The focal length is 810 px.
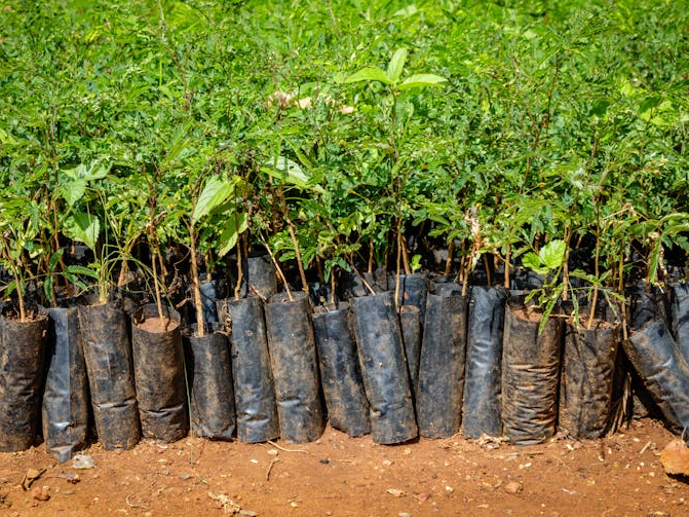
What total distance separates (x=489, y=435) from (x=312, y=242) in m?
1.02

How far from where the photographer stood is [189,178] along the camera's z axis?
10.2 ft

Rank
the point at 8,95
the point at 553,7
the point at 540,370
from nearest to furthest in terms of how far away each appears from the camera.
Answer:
the point at 540,370 → the point at 8,95 → the point at 553,7

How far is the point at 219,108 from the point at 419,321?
1178 mm

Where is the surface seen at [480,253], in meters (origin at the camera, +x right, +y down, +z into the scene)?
(0.50, -0.02, 3.01)

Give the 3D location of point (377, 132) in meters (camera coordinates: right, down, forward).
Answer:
(0.13, -0.49, 3.12)

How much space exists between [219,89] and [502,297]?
1410 millimetres

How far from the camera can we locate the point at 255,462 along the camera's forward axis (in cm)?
306

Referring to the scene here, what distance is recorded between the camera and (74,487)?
2.92m

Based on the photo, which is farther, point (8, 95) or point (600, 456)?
point (8, 95)

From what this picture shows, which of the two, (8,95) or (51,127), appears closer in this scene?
(51,127)

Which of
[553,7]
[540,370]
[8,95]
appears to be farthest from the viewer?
[553,7]

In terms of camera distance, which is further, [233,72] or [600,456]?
[233,72]

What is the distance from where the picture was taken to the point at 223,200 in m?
3.00

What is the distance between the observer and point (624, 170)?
3.08 metres

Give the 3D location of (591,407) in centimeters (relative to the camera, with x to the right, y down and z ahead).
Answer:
(93, 56, 305)

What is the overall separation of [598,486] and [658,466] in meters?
0.27

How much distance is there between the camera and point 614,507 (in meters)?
2.76

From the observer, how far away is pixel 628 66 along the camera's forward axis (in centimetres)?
428

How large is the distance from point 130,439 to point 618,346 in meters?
1.91

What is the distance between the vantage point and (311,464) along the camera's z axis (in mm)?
3046

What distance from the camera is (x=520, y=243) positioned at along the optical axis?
138 inches

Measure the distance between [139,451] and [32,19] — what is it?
2.69 metres
